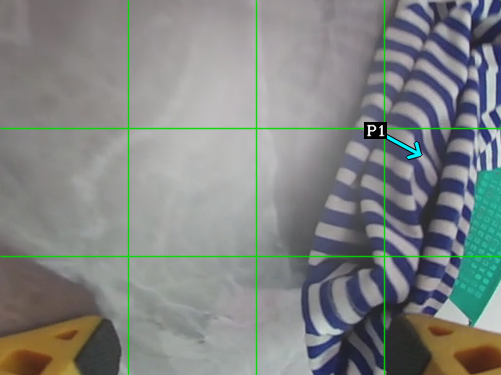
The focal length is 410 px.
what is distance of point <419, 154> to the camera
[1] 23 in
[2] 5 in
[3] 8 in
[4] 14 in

[2]

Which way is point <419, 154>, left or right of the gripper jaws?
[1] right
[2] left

[1]

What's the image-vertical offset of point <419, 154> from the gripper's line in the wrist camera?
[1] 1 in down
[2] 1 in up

[2]

